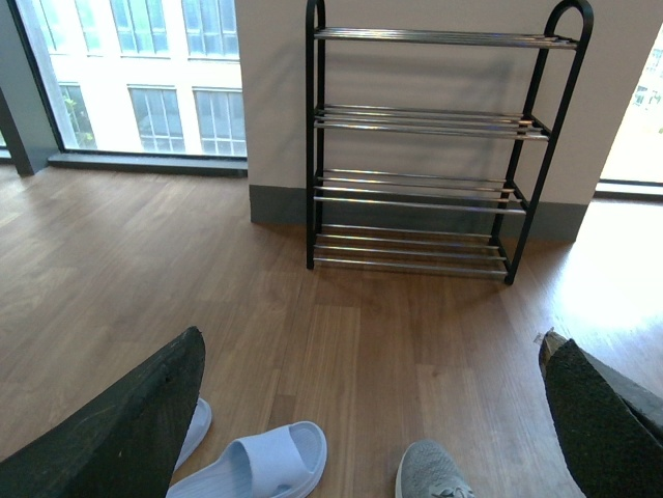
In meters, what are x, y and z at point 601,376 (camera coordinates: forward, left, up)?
(0.079, -0.052, -0.023)

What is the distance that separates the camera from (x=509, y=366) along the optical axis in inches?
29.43

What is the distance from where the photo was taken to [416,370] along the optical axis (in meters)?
0.737

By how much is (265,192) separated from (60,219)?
61.6 centimetres

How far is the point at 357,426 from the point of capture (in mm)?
643

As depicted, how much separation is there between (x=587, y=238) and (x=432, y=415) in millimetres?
764

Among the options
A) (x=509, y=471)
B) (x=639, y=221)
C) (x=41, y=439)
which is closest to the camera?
(x=41, y=439)

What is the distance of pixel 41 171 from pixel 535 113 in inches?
64.33

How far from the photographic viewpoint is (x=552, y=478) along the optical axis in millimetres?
577

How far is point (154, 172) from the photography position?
1.483m

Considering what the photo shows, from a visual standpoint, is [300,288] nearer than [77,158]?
Yes

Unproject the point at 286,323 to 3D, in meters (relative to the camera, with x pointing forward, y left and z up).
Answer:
(0.835, 0.091, -0.137)

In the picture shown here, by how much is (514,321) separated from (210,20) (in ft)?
4.048

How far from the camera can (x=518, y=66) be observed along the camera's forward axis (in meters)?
0.873

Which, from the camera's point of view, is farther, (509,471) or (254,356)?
(254,356)

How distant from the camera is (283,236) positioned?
1117mm

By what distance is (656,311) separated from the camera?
0.875 metres

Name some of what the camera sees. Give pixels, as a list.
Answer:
- shoe rack (435, 145)
